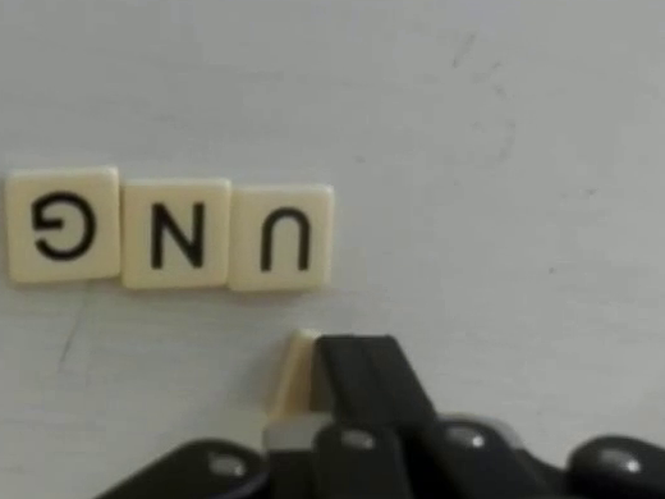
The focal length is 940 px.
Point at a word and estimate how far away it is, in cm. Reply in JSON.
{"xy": [163, 234], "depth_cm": 16.1}
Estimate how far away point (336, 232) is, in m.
0.171
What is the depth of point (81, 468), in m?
0.172
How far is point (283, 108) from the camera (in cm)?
16.4
